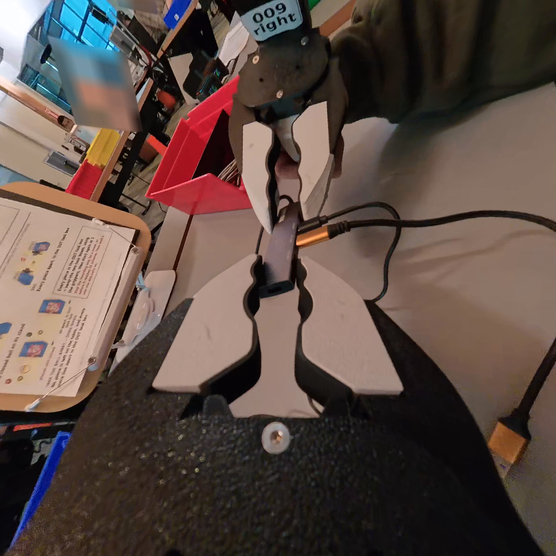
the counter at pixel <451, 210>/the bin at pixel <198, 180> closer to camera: the counter
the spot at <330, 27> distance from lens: 46.2 cm
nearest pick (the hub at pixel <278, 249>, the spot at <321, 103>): the hub at pixel <278, 249>
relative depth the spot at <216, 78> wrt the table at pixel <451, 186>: 45.8 cm
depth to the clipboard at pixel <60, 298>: 37.0 cm
